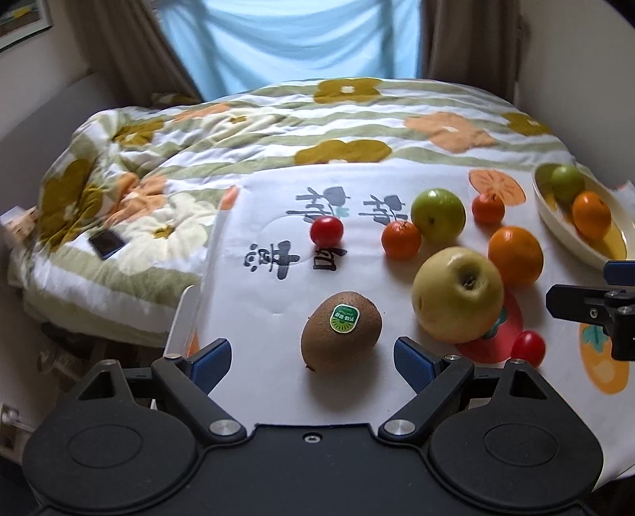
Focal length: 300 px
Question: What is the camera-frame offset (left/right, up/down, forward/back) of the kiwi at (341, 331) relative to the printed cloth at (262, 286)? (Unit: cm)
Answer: 6.5 to the right / 2.7 down / 7.5 back

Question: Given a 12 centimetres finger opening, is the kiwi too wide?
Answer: Nope

